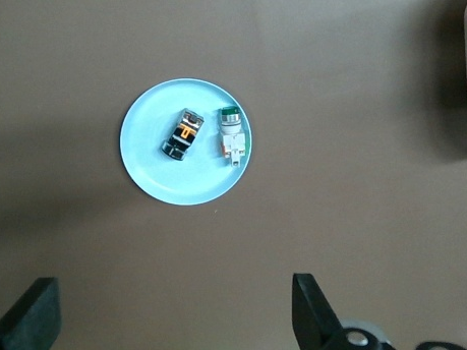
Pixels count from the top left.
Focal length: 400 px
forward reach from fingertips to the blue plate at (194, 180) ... 42.2 cm
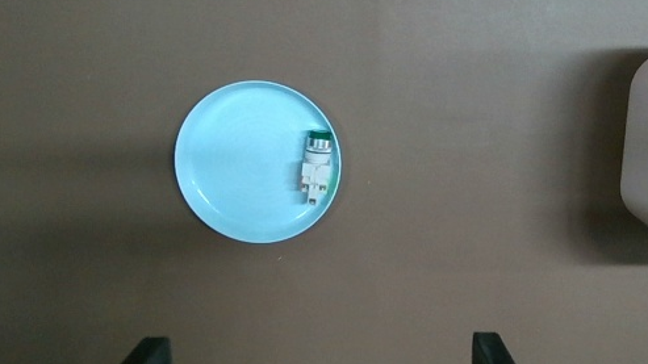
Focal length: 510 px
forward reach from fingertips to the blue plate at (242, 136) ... 41.9 cm
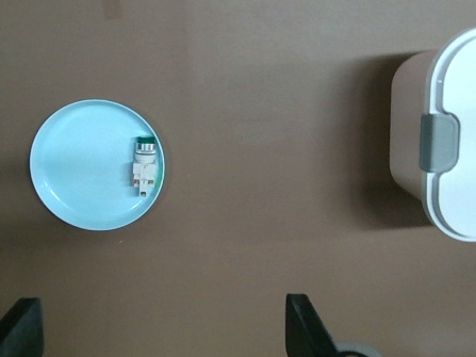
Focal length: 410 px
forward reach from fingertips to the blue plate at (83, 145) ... 42.0 cm
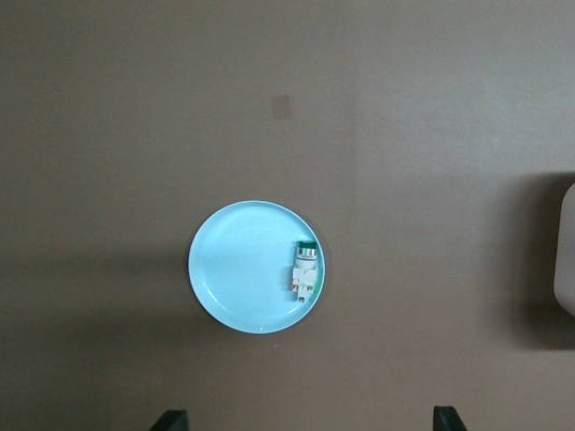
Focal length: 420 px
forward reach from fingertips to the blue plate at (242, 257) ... 41.6 cm
